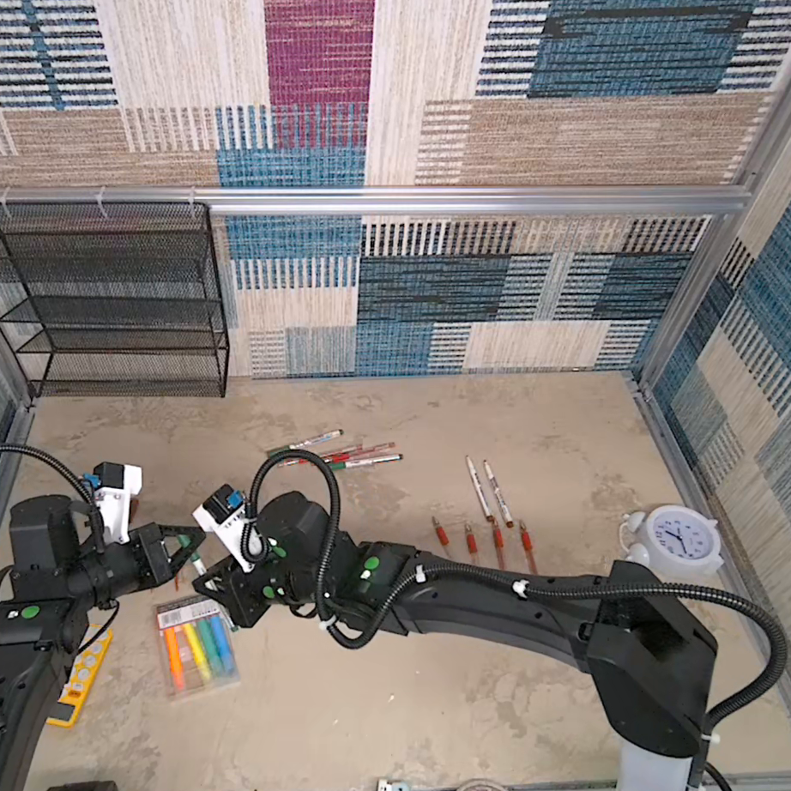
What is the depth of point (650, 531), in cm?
97.5
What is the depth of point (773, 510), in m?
0.94
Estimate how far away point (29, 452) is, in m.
0.67
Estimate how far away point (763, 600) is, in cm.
96.5
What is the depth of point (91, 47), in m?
0.80
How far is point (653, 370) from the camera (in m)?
1.23
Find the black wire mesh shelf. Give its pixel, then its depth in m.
(92, 299), 1.113 m
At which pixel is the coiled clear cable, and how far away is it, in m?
(492, 784), 0.779 m
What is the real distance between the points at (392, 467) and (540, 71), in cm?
60.3
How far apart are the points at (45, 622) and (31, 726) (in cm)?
8.7
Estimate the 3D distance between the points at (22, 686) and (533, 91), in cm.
90.8
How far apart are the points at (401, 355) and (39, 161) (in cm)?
67.8
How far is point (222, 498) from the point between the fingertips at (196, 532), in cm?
11.2
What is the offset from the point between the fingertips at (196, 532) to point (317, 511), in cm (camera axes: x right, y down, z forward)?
14.5, -4.2, -16.2
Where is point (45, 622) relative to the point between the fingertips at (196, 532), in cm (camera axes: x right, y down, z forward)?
-9.3, 4.9, -22.1
